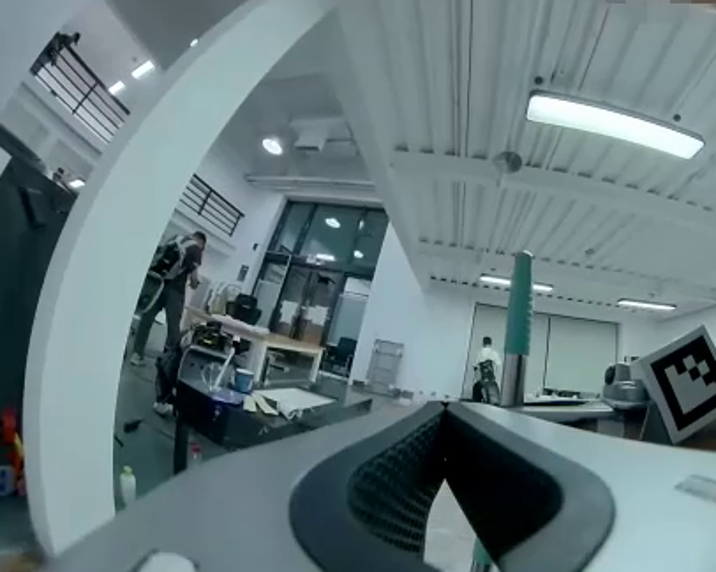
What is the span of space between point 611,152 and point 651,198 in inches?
27.82

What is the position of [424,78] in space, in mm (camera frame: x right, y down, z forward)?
(363, -1413, 1478)

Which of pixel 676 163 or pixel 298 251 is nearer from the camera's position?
pixel 676 163

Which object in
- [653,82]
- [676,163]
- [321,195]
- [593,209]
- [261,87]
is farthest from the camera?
[321,195]

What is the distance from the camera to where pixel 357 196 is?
22.284ft

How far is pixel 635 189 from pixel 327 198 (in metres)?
6.83

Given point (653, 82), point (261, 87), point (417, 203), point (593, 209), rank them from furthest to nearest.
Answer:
point (261, 87)
point (417, 203)
point (593, 209)
point (653, 82)

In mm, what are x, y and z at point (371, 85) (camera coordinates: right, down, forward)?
(13, -1327, 1534)

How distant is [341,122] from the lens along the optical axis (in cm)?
537.1

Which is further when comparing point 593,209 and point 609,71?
point 593,209

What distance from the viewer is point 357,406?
1.44 m

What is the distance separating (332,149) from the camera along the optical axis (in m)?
6.18

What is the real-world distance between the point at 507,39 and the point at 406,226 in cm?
230.7

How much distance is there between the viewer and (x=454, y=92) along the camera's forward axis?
1488 millimetres

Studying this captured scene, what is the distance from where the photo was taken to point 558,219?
2.28 m

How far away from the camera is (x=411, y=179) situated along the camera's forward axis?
249.9 cm

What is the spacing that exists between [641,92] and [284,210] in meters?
8.10

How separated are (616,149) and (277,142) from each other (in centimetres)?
697.9

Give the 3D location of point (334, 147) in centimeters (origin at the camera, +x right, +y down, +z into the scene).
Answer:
(-69.8, -329.1, 609.0)

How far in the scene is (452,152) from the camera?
2045mm

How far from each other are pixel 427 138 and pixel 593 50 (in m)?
1.41

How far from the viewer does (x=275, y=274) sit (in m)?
7.29

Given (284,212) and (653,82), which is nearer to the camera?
(653,82)
